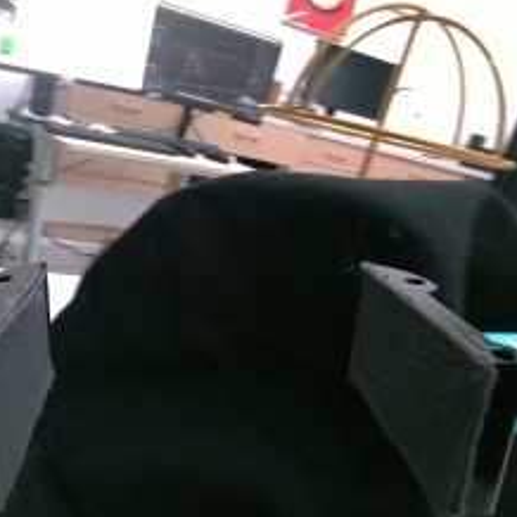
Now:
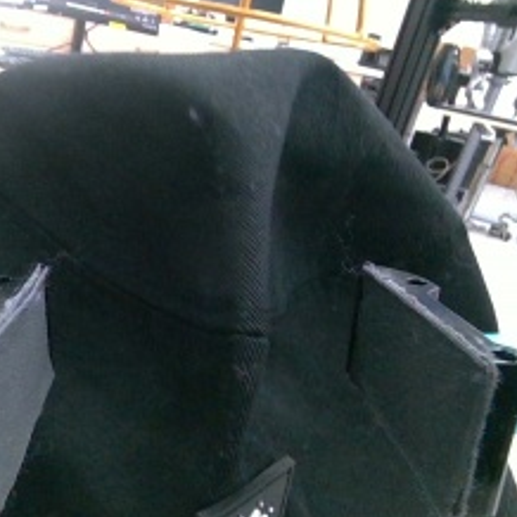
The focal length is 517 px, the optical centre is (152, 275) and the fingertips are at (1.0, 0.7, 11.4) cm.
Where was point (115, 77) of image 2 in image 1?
[322, 196]
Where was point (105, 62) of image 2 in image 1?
[311, 183]
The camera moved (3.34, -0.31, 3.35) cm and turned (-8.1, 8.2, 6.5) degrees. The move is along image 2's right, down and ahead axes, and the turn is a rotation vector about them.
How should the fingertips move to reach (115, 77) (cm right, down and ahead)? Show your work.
Match in image 1: (322, 196)
Lens distortion: small
Corrected for the turn = (322, 196) rotated by (8.1, -8.2, -6.5) degrees = (234, 108)
Parallax in x = 234 - 115 = 119 px
Pixels from centre = 234 - 152 = 82 px
Depth = (focal length × move right - pixels from centre × move ahead) / parallax = (517 × 3.34 - 82 × 3.35) / 119 = (1726.78 - 274.7) / 119 = 1452.08 / 119 = 12.2 cm
Right of the camera = (x - centre x) × depth / focal length = (115 - 152) × 12.2 / 517 = -0.9 cm
Down from the camera = (y - centre y) × depth / focal length = (77 - 275) × 12.2 / 517 = -4.7 cm
From the fingertips = (right, down, depth) - fingertips = (-0.9, -4.7, 12.2) - (1.0, 0.7, 11.4) = (-1.9, -5.4, 0.8) cm
Between the fingers? no
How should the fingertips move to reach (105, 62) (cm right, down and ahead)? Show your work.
Match in image 1: (311, 183)
Lens distortion: small
Corrected for the turn = (311, 183) rotated by (8.1, -8.2, -6.5) degrees = (222, 96)
Parallax in x = 222 - 105 = 117 px
Pixels from centre = 222 - 152 = 70 px
Depth = (focal length × move right - pixels from centre × move ahead) / parallax = (517 × 3.34 - 70 × 3.35) / 117 = (1726.78 - 234.5) / 117 = 1492.28 / 117 = 12.8 cm
Right of the camera = (x - centre x) × depth / focal length = (105 - 152) × 12.8 / 517 = -1.2 cm
Down from the camera = (y - centre y) × depth / focal length = (62 - 275) × 12.8 / 517 = -5.3 cm
From the fingertips = (right, down, depth) - fingertips = (-1.2, -5.3, 12.8) - (1.0, 0.7, 11.4) = (-2.2, -6.0, 1.4) cm
Between the fingers? no
